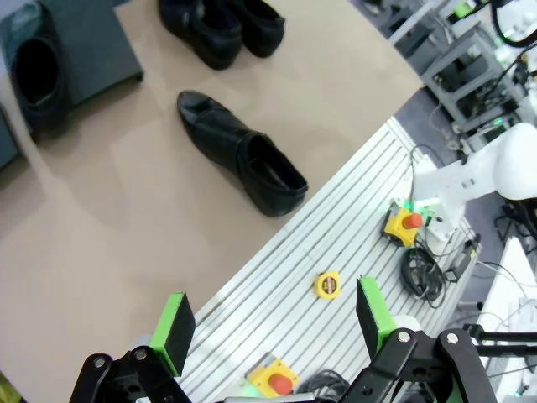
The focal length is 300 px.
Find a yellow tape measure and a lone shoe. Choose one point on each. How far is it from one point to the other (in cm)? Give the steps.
Yellow tape measure: pixel (327, 286), depth: about 66.1 cm
Lone shoe: pixel (244, 154), depth: about 42.8 cm
Gap in the image plane: about 30.3 cm
Depth gap = 66.1 - 42.8 = 23.3 cm
Total distance = sqrt(gap in the image plane^2 + depth gap^2) = sqrt(30.3^2 + 23.3^2) = 38.2 cm
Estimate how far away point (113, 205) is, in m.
0.43
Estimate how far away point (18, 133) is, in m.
0.39
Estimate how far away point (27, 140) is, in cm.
39.4
